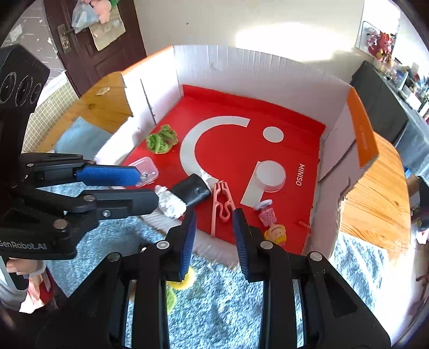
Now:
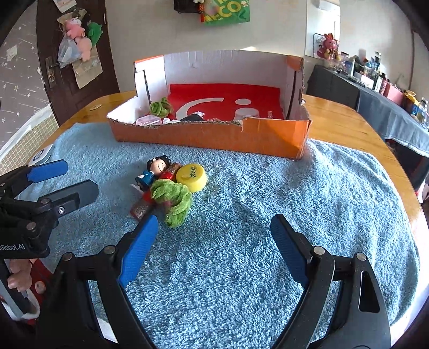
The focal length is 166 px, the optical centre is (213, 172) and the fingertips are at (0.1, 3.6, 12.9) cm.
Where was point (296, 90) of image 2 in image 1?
[341, 170]
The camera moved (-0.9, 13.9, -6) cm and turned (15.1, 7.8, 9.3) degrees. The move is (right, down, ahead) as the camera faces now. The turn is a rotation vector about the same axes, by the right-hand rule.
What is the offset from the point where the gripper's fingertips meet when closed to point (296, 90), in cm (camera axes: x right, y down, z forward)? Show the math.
In image 1: (341, 170)
Lens distortion: too large to triangulate
Depth ≈ 20.5 cm
Right of the camera ≈ 12.5 cm
Down from the camera ≈ -12.3 cm
From the fingertips = (right, down, depth) - fingertips = (12.5, -12.3, 20.5) - (0.1, 3.6, 12.9) = (12.4, -15.9, 7.6) cm
Would closing now pinch that exact spot? no
